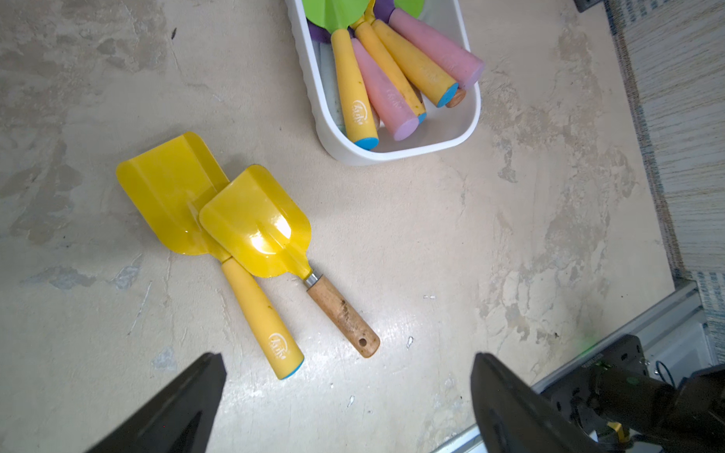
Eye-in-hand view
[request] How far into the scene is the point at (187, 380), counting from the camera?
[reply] Approximately 7.5 centimetres.
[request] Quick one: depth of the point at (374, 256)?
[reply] Approximately 27.7 centimetres.
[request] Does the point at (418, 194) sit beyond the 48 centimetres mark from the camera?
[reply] No.
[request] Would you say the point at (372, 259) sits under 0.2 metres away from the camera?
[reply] No.
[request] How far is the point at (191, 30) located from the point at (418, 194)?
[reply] Approximately 26.5 centimetres.
